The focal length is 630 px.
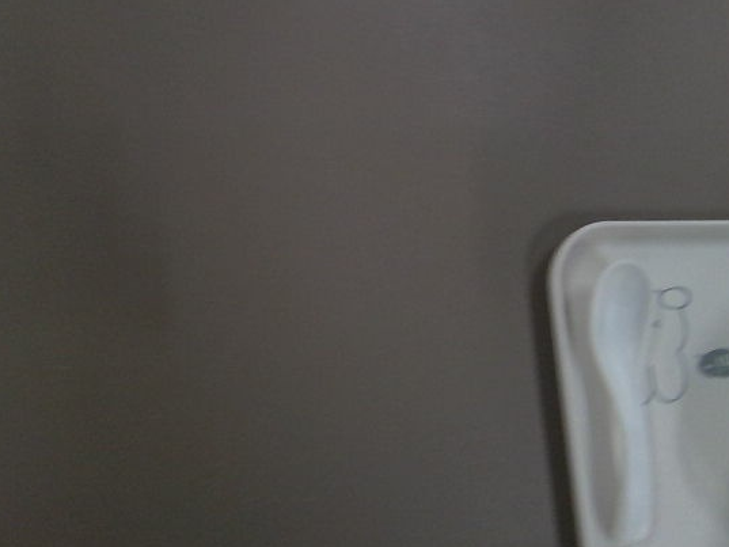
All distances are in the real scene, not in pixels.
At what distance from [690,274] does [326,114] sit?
0.220 m

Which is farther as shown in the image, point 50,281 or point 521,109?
point 521,109

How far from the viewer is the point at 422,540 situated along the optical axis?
1.007 ft

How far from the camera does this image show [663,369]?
1.132ft

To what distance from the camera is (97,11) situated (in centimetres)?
28.7

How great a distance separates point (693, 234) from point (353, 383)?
0.687 ft

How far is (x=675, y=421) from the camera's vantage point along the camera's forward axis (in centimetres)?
34.4

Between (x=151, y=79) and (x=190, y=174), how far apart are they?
48 millimetres

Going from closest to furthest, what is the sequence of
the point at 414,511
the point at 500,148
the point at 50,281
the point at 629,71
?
the point at 50,281
the point at 414,511
the point at 500,148
the point at 629,71

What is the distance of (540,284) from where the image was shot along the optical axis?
0.331m

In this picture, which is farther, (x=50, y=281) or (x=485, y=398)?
(x=485, y=398)

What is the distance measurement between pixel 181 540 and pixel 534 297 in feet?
0.675

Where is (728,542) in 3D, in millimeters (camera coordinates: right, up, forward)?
(198, -146, 347)

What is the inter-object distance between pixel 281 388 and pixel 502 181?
0.155 meters

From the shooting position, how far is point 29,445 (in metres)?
0.269

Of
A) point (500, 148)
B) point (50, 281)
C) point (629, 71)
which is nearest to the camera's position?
point (50, 281)

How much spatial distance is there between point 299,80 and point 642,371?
0.236m

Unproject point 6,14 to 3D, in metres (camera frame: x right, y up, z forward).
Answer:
(-0.160, 0.116, 0.277)

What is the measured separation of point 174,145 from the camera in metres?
0.292

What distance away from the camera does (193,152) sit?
294 millimetres

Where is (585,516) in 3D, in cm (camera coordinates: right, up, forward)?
(11.1, -12.1, 31.9)

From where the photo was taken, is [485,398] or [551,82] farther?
[551,82]

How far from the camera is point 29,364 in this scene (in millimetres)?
271
